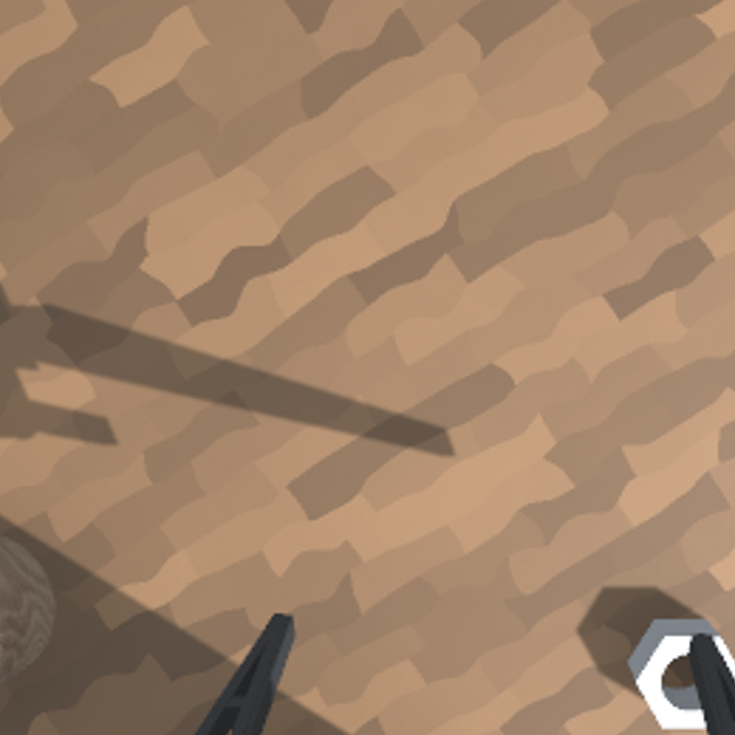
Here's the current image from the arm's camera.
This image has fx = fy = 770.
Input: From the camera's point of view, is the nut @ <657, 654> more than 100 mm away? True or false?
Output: True
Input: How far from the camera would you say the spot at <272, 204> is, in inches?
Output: 8.6 in
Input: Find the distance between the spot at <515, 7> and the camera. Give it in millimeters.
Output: 206 mm
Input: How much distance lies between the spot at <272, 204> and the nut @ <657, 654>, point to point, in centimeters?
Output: 15.9 cm
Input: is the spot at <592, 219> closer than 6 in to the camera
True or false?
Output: False
